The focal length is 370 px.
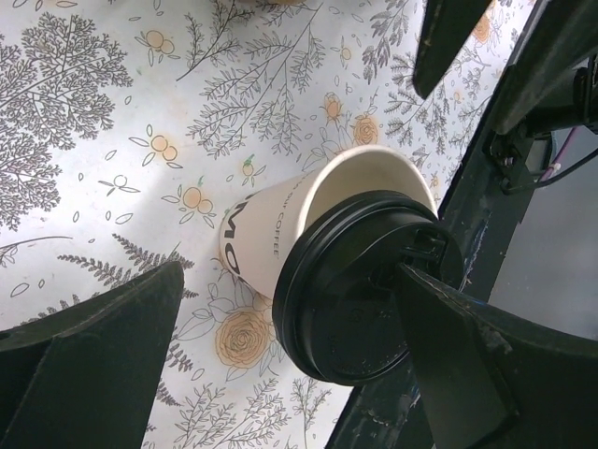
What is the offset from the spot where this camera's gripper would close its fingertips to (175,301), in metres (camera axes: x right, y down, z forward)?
(-0.044, 0.011, -0.007)

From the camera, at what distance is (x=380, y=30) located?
31.3 cm

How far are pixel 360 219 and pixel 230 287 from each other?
128mm

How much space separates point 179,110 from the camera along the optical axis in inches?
8.70

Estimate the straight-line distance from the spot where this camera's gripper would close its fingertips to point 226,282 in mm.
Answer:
99

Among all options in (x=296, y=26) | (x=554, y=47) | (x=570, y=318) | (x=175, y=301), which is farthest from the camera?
(x=570, y=318)

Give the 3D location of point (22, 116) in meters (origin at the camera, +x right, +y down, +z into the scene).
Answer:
(-0.133, -0.055, 0.179)

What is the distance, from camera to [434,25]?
0.122 metres

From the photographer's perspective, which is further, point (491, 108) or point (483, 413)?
point (491, 108)

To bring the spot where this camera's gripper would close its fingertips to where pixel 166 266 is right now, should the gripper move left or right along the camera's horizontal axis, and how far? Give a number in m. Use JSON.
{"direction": "left", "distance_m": 0.046}

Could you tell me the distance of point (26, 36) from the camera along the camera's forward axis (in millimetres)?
180

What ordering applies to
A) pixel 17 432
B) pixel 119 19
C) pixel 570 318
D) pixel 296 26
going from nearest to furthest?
pixel 17 432, pixel 119 19, pixel 296 26, pixel 570 318

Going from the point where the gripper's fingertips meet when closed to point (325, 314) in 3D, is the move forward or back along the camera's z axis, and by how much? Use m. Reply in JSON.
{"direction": "back", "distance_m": 0.019}

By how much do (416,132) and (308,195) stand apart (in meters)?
0.236

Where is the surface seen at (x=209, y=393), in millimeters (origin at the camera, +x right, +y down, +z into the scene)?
(-52, 105, 233)

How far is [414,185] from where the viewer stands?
17.3 centimetres

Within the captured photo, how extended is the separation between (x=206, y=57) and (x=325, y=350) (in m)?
0.191

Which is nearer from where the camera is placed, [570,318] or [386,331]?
[386,331]

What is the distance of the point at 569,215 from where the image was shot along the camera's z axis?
531 mm

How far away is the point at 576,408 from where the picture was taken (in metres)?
0.057

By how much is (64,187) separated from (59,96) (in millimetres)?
47

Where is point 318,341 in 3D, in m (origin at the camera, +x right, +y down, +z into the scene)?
(0.010, 0.042, 0.134)

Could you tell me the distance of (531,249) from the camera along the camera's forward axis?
0.464m

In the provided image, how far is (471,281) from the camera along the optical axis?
38.8 cm

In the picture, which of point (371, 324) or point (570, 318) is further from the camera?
point (570, 318)

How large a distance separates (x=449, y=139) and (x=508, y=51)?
167 millimetres

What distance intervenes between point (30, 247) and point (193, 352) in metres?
0.107
